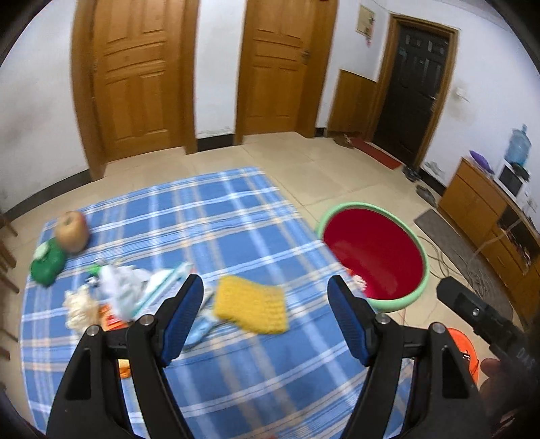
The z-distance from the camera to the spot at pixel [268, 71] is one hundred sixty-four centimetres.
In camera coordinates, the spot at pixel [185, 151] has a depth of one hundred sixty-six centimetres.
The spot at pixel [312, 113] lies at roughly two hundred three centimetres from the camera.
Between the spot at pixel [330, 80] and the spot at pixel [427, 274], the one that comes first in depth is the spot at pixel [427, 274].
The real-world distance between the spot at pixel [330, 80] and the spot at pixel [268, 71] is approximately sixty-nine centimetres.
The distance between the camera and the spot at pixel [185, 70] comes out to one hundred fifteen centimetres.
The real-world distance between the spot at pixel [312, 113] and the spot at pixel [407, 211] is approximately one hundred forty-three centimetres.
